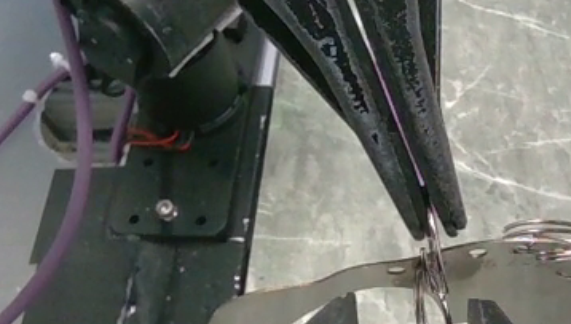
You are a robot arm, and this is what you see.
Which one is less deep in the scene, the surface at (337,80) or the surface at (554,181)?
the surface at (337,80)

Which one is less deep in the scene, the surface at (165,138) or the surface at (107,0)?
the surface at (107,0)

What depth does the camera see the surface at (203,56) at? A rough figure will do. Write numbers in words.
forty-two centimetres

So how far away from us is the surface at (292,150) in this picture? A rough figure will do. Write numbers in words.
forty-six centimetres

The surface at (184,77) is how far from the camera? A rough figure will do. Write numbers in words.
forty-two centimetres

Please determine how far apart the surface at (184,77) and the surface at (337,80) are. A rough figure will do. Write numbers in words.
thirty centimetres

